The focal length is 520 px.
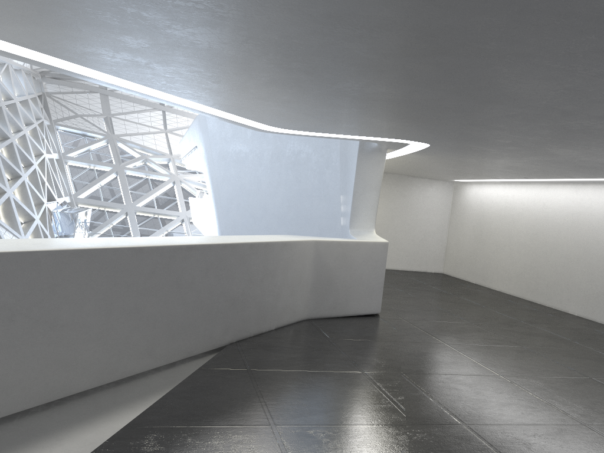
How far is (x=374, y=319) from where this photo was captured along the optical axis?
457 inches

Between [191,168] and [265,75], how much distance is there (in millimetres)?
33749

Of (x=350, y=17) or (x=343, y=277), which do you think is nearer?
(x=350, y=17)

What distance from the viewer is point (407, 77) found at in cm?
558

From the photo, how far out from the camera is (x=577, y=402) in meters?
7.54

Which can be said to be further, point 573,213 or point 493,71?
point 573,213

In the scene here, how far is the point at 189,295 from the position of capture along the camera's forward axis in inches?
296

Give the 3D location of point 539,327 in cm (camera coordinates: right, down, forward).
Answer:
(576, 246, 1270)

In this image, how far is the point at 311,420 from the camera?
5.94 m

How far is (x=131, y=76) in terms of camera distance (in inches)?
257

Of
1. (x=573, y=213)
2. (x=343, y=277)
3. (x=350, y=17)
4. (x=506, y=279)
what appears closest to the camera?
(x=350, y=17)

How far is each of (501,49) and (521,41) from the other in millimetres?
253

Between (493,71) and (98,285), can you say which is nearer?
(493,71)

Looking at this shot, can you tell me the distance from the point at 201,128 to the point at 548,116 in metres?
18.7

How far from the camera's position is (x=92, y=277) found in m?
5.99

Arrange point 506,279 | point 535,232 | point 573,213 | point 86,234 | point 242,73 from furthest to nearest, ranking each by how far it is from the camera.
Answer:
point 86,234 → point 506,279 → point 535,232 → point 573,213 → point 242,73

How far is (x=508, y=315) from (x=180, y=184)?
40.7 meters

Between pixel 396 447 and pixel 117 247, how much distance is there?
153 inches

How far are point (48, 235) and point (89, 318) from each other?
31.8 m

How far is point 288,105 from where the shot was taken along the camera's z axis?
24.9 ft

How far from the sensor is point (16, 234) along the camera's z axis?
93.4 feet

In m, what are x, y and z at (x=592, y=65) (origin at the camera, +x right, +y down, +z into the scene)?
(2.57, -1.42, 4.63)

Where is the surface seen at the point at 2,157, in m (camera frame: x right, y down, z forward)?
(-17.75, -4.07, 30.95)
